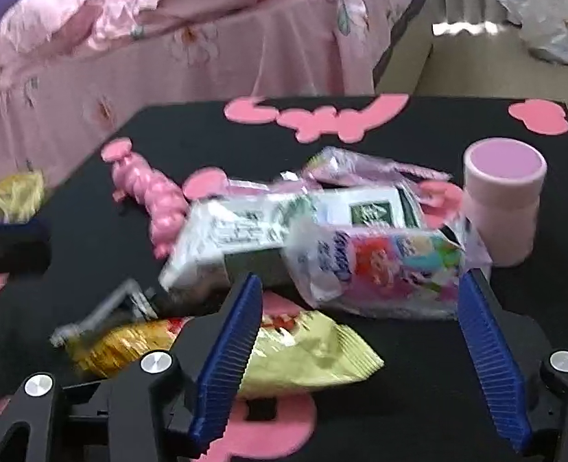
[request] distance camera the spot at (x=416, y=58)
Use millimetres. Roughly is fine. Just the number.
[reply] 1400
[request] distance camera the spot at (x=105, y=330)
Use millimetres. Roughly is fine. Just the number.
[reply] 240
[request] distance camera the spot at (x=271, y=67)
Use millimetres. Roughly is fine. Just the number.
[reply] 596
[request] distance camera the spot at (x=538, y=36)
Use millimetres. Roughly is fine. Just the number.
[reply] 1389
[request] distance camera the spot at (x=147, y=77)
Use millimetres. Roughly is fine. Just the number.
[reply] 709
